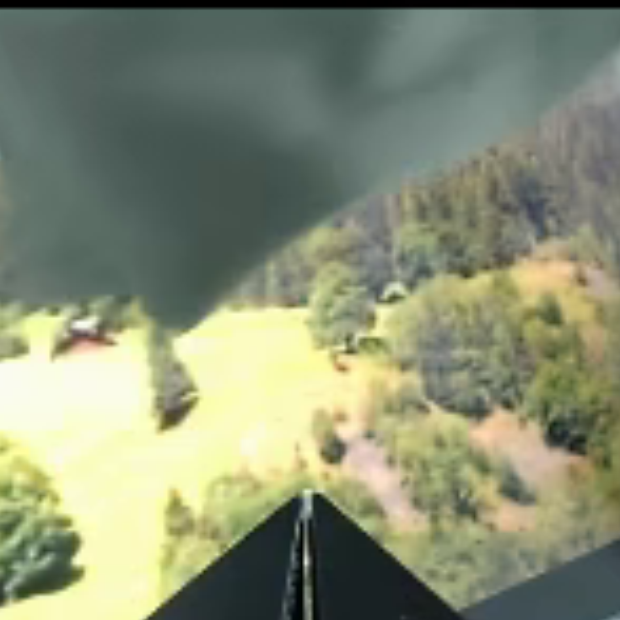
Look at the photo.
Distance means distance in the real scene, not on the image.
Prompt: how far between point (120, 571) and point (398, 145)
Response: 28 cm

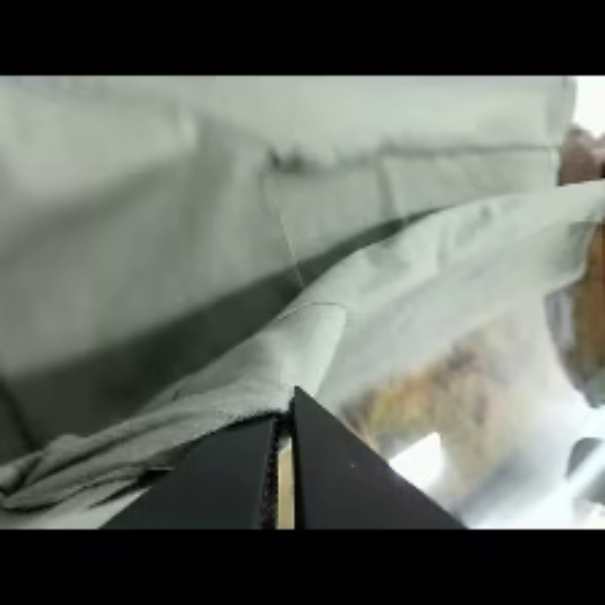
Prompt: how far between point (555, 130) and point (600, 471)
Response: 45 cm

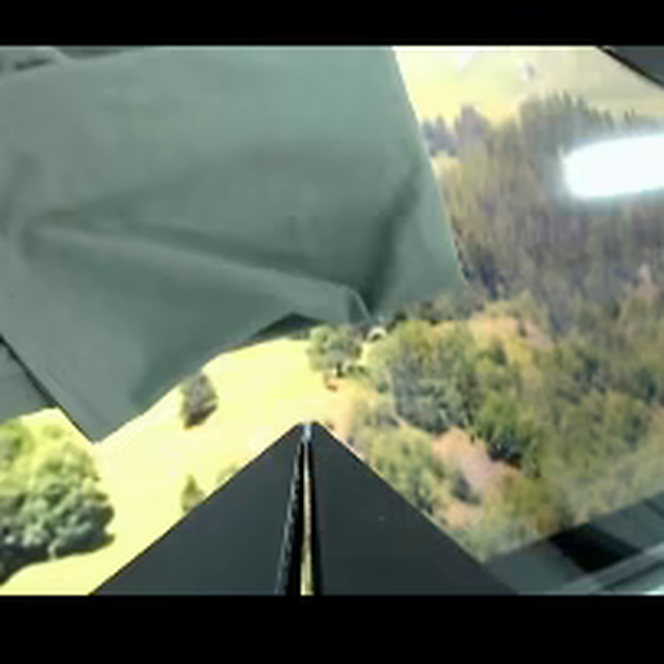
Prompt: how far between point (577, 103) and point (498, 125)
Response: 8 cm

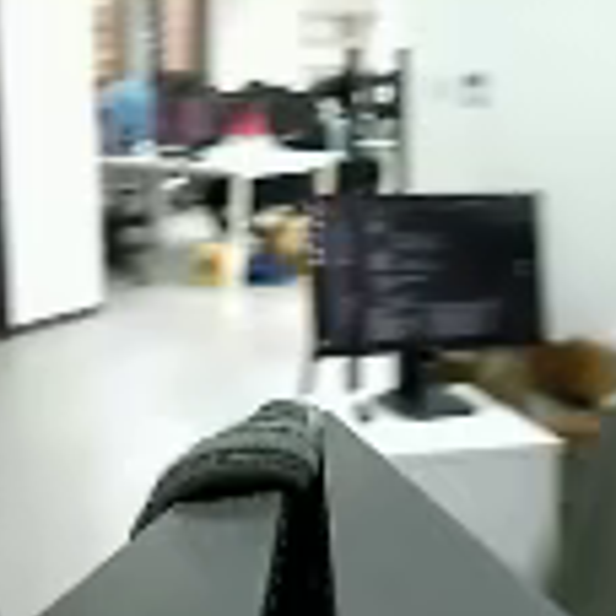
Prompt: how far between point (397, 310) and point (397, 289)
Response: 4 cm

